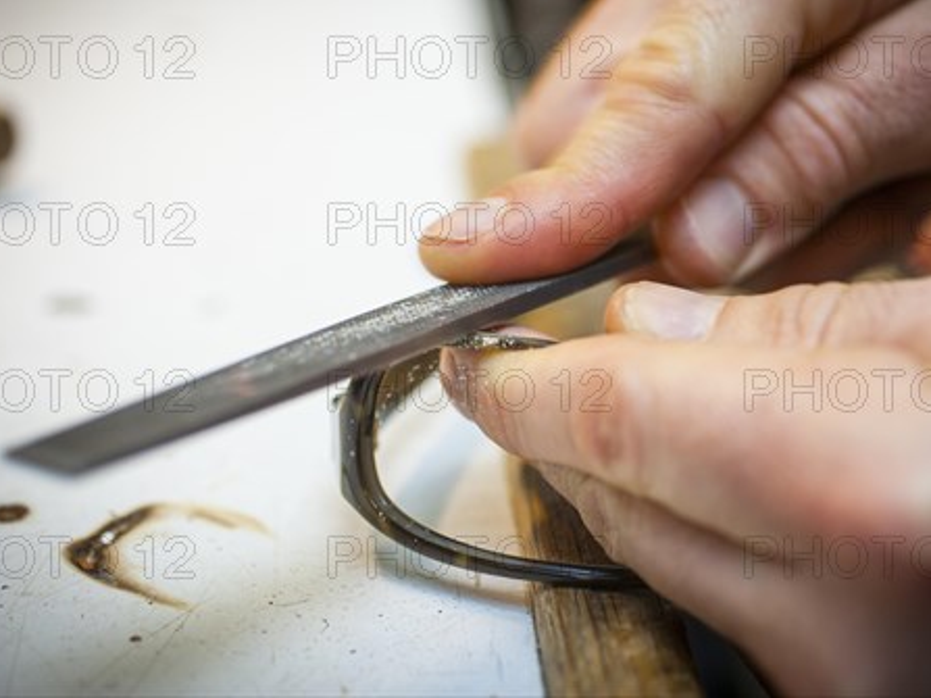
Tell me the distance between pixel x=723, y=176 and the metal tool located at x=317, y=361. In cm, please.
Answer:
11.9
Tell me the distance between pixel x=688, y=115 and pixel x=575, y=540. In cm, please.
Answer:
8.9
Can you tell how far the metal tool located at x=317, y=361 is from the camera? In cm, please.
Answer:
23.6
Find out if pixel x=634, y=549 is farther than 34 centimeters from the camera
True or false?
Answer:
false
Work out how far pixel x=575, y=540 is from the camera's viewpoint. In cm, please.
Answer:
26.1
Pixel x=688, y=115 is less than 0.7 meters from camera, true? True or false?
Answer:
true
